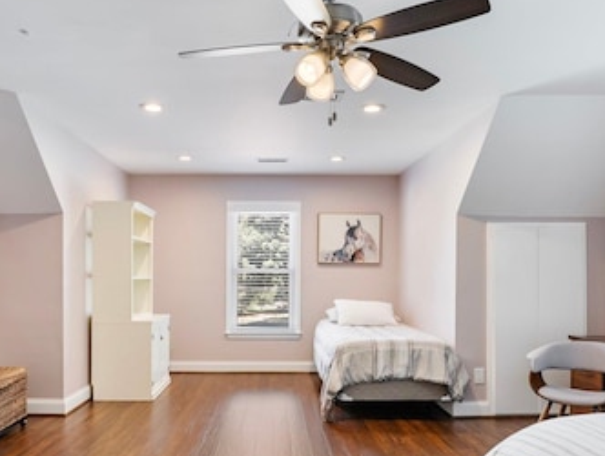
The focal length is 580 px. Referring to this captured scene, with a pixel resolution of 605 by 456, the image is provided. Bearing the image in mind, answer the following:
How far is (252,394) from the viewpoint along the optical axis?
5688mm

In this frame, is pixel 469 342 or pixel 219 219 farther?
pixel 219 219

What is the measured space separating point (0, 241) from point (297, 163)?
307 centimetres

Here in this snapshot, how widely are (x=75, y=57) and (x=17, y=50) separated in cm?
31

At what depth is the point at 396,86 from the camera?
12.8 feet

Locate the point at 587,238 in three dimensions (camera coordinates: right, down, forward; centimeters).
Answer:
(245, 11, 514)

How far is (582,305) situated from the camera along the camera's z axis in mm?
5040

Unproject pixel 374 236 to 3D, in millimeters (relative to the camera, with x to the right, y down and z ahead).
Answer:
(869, 122, 7159)

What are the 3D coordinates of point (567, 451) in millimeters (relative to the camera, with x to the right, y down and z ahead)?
(799, 678, 1737)

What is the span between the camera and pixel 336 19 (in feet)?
7.61

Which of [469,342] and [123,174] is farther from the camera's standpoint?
[123,174]

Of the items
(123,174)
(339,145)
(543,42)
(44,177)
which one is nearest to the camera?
(543,42)

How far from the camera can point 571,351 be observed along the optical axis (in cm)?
416

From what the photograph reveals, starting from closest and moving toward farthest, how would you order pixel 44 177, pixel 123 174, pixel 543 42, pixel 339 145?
pixel 543 42 < pixel 44 177 < pixel 339 145 < pixel 123 174

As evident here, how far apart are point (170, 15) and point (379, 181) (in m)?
4.65

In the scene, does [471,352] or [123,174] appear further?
[123,174]

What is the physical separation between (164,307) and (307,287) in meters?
1.75

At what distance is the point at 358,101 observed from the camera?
4.23 metres

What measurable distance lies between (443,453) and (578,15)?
272 centimetres

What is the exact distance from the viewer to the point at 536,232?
16.5 ft

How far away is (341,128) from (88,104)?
2.01 metres

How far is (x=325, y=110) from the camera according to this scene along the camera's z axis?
4.45 meters

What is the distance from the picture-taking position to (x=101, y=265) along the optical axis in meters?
5.44
